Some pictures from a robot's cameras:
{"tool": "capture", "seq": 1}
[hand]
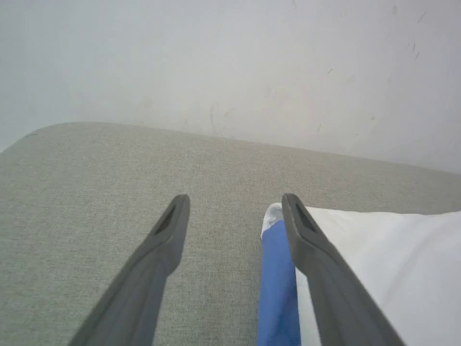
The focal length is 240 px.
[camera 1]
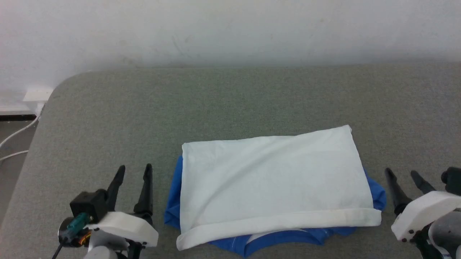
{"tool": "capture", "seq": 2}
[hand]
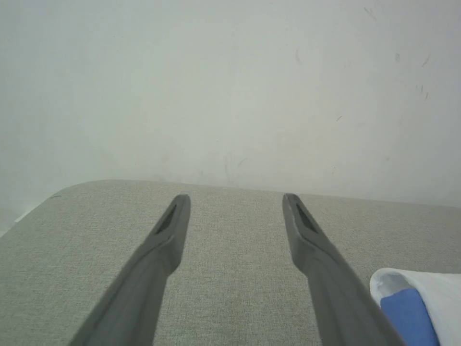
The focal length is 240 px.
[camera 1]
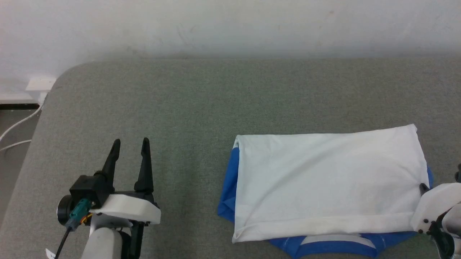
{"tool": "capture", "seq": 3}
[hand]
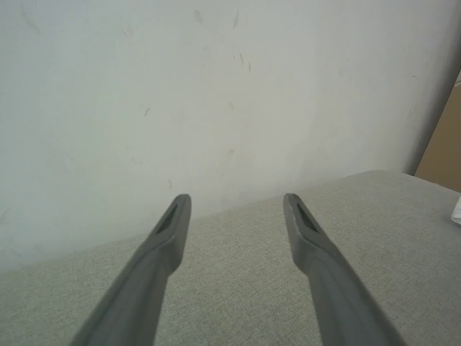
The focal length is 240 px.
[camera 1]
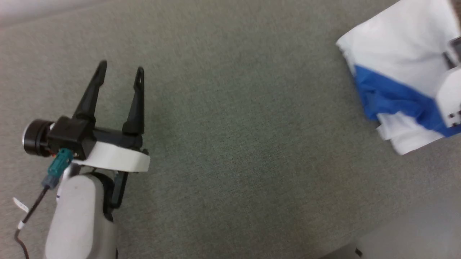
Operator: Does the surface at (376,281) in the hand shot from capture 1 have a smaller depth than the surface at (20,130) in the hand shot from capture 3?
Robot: Yes.
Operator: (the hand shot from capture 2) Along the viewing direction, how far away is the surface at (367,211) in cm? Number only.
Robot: 38.0
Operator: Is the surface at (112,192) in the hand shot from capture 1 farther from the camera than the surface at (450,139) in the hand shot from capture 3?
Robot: No.
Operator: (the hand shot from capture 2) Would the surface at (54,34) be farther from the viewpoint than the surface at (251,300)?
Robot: Yes.
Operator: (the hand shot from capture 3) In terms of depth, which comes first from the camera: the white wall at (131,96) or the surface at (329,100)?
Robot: white wall at (131,96)
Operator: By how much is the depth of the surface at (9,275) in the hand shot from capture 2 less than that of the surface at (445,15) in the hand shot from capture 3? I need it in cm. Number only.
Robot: 36.9
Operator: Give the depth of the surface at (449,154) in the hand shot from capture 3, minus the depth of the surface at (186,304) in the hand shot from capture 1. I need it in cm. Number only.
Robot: 61.3
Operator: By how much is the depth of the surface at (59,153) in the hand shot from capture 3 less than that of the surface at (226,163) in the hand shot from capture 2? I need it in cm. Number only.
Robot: 24.1
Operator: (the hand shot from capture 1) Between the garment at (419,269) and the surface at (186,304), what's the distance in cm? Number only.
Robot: 22.3
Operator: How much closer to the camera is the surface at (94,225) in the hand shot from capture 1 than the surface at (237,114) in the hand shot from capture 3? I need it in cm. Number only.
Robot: 19.3
